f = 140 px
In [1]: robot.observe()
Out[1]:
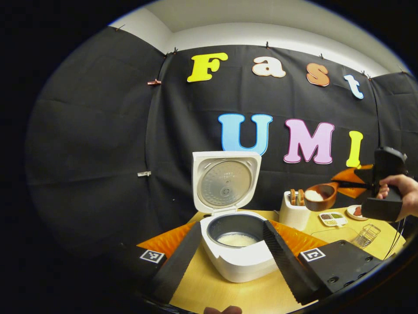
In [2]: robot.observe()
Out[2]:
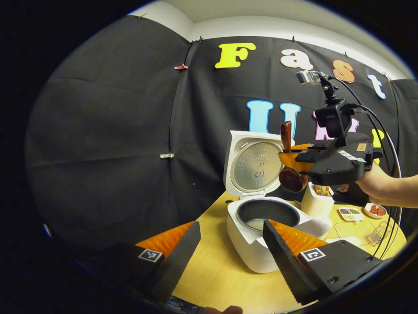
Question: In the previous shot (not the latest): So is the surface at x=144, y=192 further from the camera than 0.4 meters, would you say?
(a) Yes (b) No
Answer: (a)

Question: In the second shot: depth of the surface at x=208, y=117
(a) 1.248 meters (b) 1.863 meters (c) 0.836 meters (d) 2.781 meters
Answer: (c)

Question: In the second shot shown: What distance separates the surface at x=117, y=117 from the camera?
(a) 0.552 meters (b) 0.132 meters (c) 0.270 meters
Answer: (a)

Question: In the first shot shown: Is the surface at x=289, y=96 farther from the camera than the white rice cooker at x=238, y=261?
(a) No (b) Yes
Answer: (b)

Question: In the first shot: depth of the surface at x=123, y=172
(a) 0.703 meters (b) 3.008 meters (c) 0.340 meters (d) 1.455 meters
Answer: (a)

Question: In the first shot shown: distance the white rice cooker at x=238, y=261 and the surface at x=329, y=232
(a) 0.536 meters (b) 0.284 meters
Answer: (a)

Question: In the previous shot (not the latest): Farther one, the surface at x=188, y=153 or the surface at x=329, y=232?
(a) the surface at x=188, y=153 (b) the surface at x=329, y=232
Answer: (a)

